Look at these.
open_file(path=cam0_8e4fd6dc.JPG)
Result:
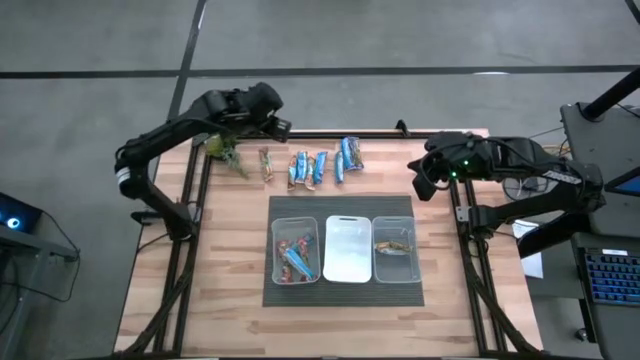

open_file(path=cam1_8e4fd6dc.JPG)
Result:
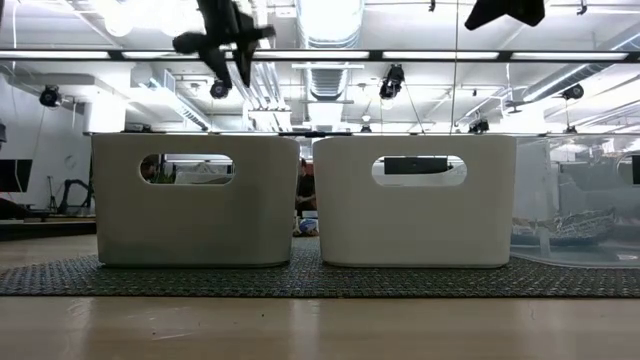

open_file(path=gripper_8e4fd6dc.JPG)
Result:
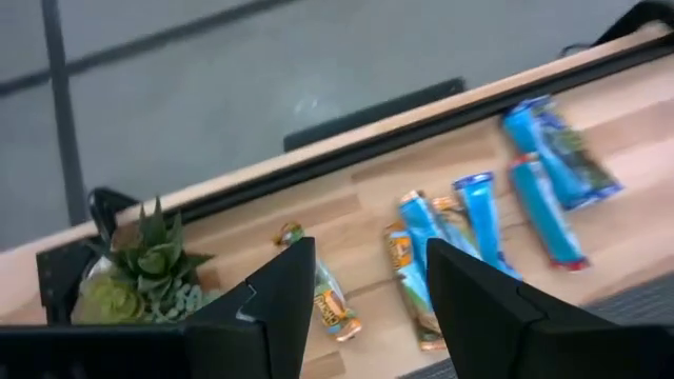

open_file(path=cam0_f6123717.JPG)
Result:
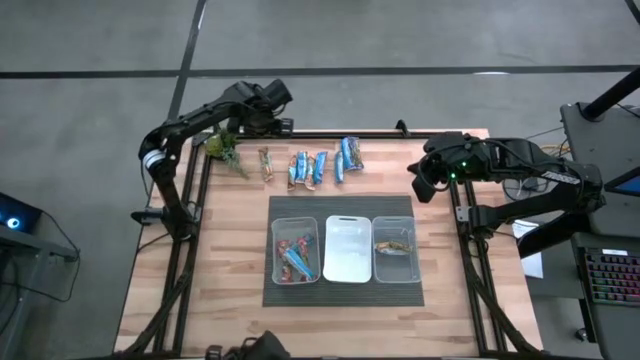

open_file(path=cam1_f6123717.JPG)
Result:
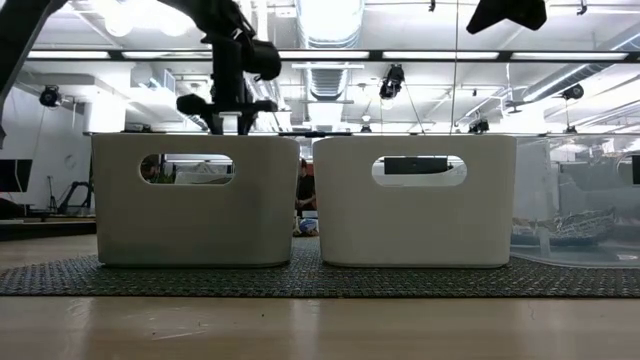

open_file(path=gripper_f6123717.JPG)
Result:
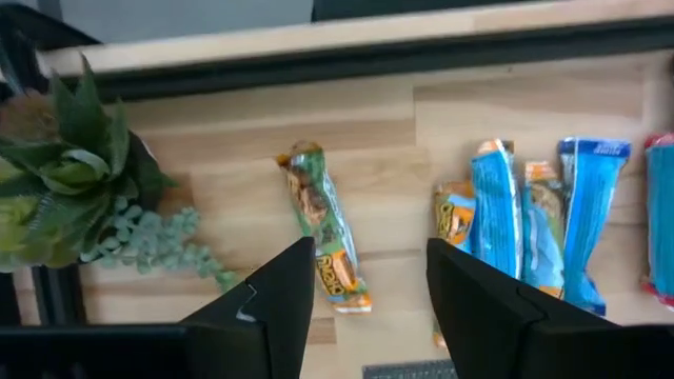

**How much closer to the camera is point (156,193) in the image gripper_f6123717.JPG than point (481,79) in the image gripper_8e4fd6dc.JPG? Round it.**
1.12 metres.

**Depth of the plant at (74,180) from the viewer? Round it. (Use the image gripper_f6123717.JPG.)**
0.18 metres.

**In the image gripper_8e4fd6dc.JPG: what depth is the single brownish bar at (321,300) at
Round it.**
0.34 metres.

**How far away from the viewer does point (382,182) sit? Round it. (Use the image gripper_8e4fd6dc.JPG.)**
0.39 metres.

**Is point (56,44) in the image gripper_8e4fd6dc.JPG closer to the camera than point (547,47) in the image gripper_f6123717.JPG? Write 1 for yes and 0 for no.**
0

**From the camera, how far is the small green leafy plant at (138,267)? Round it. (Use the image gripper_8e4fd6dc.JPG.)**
0.29 metres.

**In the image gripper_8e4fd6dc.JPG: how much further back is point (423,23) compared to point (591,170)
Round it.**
1.07 metres.

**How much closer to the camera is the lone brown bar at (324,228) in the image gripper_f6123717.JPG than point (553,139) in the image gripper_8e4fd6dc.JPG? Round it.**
0.14 metres.

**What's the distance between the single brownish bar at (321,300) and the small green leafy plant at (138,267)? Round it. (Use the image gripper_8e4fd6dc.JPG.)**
0.17 metres.

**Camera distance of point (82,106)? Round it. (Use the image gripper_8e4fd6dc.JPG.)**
1.40 metres.

